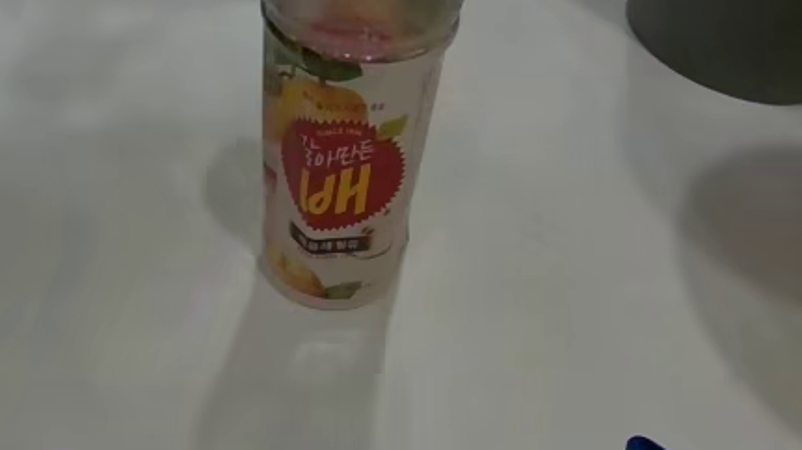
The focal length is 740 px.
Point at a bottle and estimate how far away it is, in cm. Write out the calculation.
Location: (352, 43)
Opposite edges: (264, 32), (454, 34)
Span in the image = √((454 − 264)² + (34 − 32)²) = 190 px
Physical span ≈ 6.2 cm
Depth = focal length × physical span ÷ span in the image = 740 × 6.2 ÷ 190 = 24.1 cm
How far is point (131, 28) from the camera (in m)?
0.450
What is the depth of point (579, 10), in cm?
50.7
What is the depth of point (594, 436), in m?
0.311
